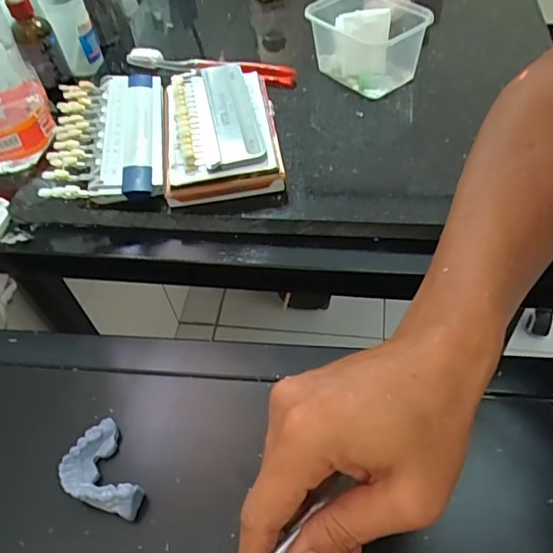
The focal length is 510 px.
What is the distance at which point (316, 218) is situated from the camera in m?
0.389

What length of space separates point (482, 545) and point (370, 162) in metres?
0.286

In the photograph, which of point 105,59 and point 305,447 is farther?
point 105,59

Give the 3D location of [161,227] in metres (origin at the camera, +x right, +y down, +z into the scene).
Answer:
(-0.095, -0.041, 0.421)

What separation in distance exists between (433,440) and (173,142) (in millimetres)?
318

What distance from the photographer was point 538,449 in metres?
0.341

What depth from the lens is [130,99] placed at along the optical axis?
1.602ft

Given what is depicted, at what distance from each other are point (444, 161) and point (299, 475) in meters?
0.296

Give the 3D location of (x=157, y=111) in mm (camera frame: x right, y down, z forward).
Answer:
(-111, -154, 476)

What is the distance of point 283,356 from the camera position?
39.9 cm

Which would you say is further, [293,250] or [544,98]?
[293,250]

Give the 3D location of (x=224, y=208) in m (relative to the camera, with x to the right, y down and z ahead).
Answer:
(-0.043, -0.055, 0.417)

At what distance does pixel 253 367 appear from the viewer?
394 millimetres

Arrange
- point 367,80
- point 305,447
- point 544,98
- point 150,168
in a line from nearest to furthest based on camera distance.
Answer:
point 305,447 < point 544,98 < point 150,168 < point 367,80

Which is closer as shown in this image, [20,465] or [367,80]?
[20,465]

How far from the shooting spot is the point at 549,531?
0.309 metres

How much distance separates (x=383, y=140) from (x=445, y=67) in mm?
137

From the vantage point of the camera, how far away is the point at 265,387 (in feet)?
1.257

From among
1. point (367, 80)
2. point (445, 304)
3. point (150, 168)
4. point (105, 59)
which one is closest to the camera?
point (445, 304)

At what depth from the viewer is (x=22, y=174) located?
0.498 m

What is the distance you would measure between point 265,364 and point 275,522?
0.559ft

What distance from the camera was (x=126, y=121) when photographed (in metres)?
0.463

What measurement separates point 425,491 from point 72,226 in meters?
0.350
